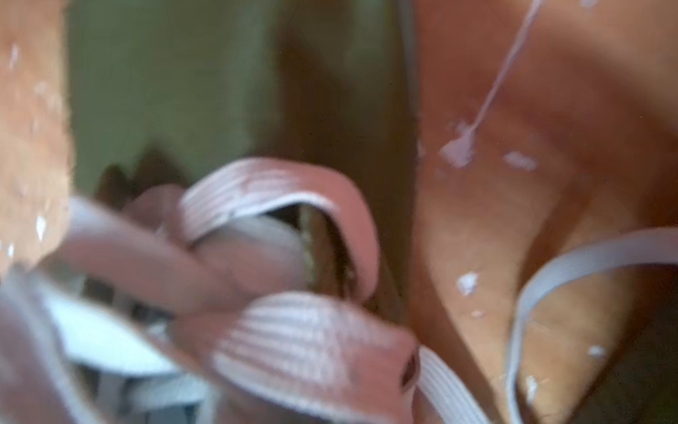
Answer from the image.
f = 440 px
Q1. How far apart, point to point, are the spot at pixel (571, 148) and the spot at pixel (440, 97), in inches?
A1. 1.9

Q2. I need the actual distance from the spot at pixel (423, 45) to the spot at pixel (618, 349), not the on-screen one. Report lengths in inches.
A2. 4.8

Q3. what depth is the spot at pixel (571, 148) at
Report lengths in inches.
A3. 5.8

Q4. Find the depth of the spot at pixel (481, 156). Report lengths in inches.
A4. 5.9

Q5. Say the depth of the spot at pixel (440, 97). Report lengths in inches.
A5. 5.8

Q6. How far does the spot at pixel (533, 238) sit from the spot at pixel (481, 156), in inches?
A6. 1.3

